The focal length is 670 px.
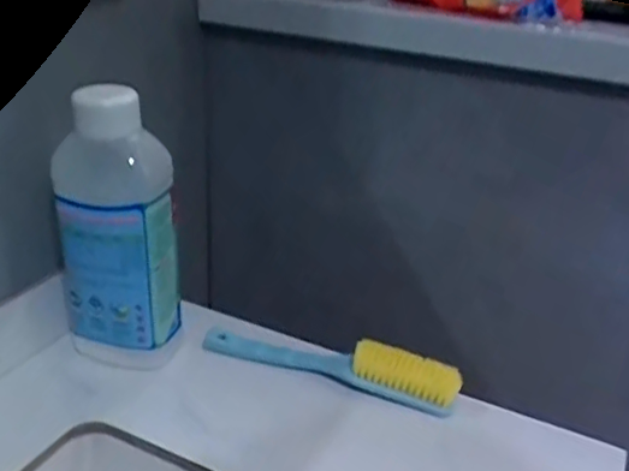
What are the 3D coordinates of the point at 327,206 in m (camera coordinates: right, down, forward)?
(0.015, -0.034, 0.768)

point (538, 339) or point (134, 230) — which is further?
point (538, 339)

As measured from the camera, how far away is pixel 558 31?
0.587 metres

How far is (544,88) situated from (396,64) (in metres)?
0.155

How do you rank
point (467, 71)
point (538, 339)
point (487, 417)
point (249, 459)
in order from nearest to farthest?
point (249, 459), point (487, 417), point (467, 71), point (538, 339)

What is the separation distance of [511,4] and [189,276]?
497 millimetres

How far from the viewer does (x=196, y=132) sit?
0.763m

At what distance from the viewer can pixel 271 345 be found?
2.025 ft

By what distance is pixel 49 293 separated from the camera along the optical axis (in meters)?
0.603

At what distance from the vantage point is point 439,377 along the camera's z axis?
55.4cm

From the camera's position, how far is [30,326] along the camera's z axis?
58.6 cm

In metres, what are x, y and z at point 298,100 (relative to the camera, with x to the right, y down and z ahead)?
(-0.017, -0.147, 0.730)

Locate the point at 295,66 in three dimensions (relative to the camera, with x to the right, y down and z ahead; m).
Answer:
(-0.020, -0.180, 0.713)

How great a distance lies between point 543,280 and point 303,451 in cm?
36.9

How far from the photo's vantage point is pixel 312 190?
766 mm

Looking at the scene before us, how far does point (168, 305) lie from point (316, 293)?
1.004 ft

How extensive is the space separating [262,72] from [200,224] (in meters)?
0.208

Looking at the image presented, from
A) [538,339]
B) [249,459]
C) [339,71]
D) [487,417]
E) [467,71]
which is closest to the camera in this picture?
[249,459]

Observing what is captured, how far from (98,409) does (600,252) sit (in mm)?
633

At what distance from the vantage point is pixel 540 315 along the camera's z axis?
0.757 metres

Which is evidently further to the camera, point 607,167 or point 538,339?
point 538,339

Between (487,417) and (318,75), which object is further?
(318,75)

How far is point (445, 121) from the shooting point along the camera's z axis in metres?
0.684
